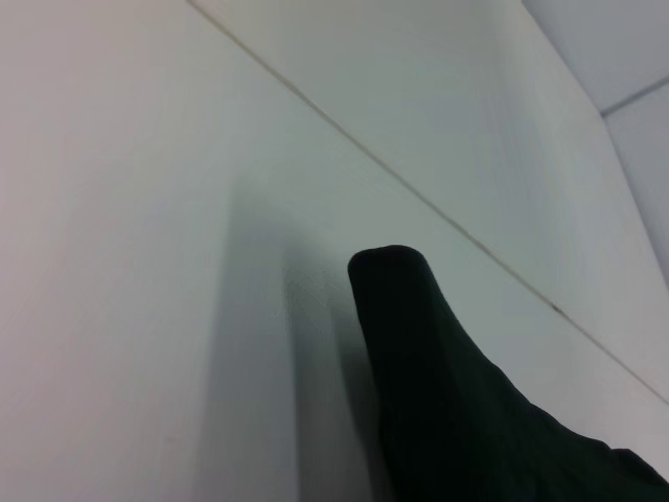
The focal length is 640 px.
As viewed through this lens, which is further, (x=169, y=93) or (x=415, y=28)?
(x=415, y=28)

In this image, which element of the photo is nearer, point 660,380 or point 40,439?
point 40,439

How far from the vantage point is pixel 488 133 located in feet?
1.685

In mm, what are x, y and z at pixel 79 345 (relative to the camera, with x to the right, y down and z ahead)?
(-62, 23, 161)

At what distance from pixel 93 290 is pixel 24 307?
0.78 inches

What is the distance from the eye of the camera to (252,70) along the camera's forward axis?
0.916 ft

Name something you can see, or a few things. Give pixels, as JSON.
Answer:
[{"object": "black shirt", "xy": [418, 345]}]

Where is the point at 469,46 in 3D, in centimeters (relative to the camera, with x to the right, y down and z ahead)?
(12.8, -18.7, 57.7)

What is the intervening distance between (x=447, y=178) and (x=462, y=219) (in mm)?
29

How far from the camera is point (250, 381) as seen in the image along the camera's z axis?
0.201 m

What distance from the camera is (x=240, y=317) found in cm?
20.9

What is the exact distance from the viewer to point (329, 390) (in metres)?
0.229

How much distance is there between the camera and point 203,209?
21.7cm

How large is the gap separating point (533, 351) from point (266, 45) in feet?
0.800

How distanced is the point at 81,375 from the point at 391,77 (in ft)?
0.984

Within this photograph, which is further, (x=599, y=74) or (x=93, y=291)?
(x=599, y=74)

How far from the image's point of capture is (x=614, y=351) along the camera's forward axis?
1.748ft

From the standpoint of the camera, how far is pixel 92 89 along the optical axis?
201mm
